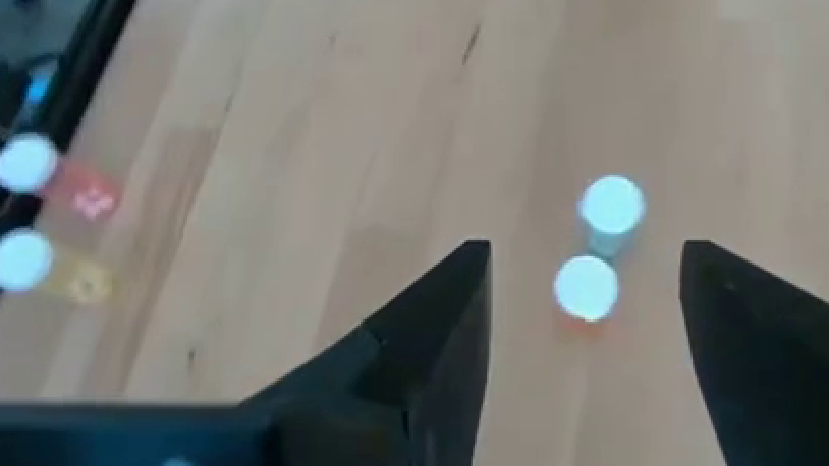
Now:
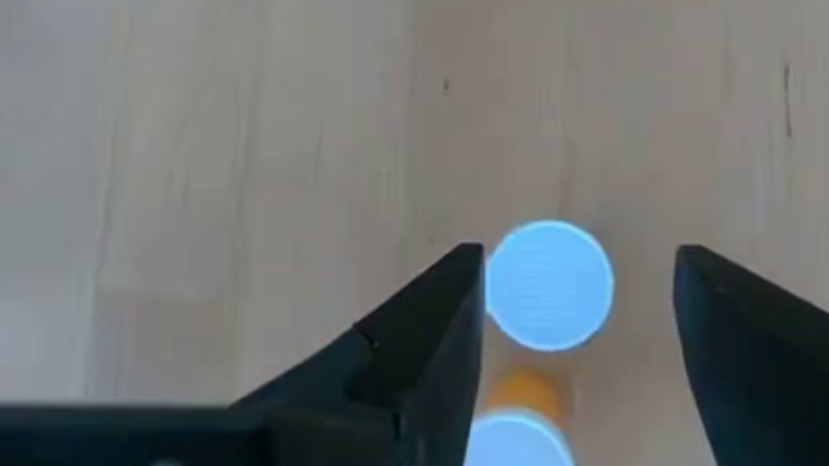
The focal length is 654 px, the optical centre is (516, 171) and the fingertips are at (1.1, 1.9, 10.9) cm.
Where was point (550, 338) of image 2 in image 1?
[611, 225]
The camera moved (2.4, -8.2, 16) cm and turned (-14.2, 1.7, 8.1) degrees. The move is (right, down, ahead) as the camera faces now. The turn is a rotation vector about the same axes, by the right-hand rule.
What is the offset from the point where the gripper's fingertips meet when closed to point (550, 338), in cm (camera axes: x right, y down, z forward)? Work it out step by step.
Same point in image 1: (611, 225)
Lens distortion: small
Corrected for the turn = (611, 225) rotated by (14.2, -1.7, -8.1) degrees = (587, 50)
Shift in y = 50 - 338 = -288 px
Pixels from centre = 50 - 171 = -121 px
Depth = (focal length * move down - pixels from centre * move ahead) / shift = (654 * (-8.2) - (-121) * 16) / (-288) = (-5362.8 - (-1936)) / (-288) = -3426.8 / (-288) = 11.9 cm
Right of the camera = (x - centre x) * depth / focal length = (550 - 516) * 11.9 / 654 = 0.6 cm
Down from the camera = (y - centre y) * depth / focal length = (338 - 171) * 11.9 / 654 = 3.0 cm
Offset = (right, down, depth) - fingertips = (0.6, 3.0, 11.9) - (1.1, 1.9, 10.9) = (-0.5, 1.1, 1.0) cm
Is that point where the fingertips would close? maybe
